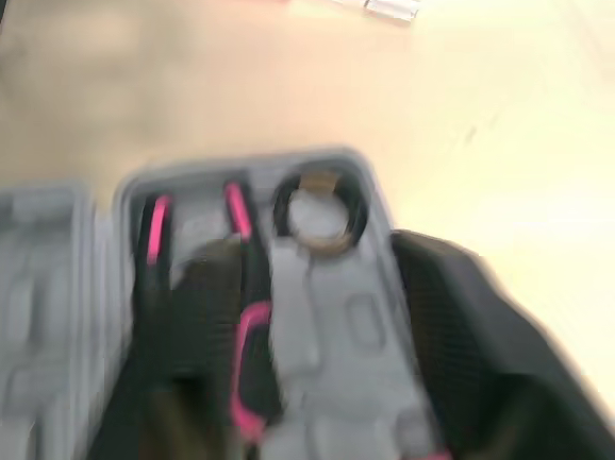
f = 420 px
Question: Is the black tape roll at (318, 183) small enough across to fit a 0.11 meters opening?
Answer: yes

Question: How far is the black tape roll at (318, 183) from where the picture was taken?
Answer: Close to 20.4 centimeters.

